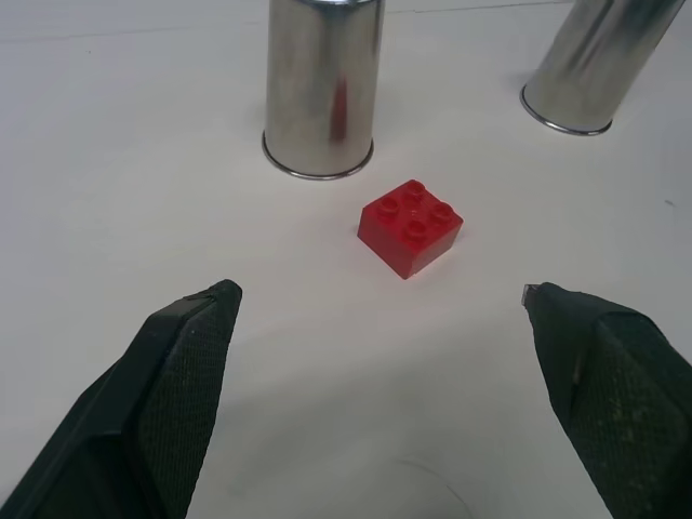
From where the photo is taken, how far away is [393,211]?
0.585 feet

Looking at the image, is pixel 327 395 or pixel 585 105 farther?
pixel 585 105

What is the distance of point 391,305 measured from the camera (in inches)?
6.92

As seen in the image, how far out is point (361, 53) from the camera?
18.0cm

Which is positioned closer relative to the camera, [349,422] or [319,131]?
[349,422]

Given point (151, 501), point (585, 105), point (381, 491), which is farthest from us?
point (585, 105)

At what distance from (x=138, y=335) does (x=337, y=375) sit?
90mm

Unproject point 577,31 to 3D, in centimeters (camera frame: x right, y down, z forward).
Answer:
(12.9, -12.8, 23.5)

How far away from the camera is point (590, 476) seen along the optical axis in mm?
75

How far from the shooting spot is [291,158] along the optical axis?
0.211 m

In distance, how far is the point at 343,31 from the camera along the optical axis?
0.560 ft

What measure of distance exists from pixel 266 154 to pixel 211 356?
15.8 cm

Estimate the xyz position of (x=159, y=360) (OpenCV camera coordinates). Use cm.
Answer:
(-2.8, 1.5, 6.4)

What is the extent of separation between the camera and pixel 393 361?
15.6 centimetres

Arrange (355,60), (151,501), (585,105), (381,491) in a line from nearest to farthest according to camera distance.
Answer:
(151,501), (381,491), (355,60), (585,105)

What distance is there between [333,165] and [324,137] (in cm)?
1.6

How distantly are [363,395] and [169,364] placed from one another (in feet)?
0.301

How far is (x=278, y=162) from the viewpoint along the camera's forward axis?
0.219 meters

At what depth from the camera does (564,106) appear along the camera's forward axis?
10.10 inches

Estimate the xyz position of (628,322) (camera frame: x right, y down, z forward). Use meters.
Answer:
(0.048, 0.010, 0.071)

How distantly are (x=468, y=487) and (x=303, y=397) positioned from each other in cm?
5.7

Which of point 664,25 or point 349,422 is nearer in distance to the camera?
point 349,422

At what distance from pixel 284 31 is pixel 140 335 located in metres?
0.149
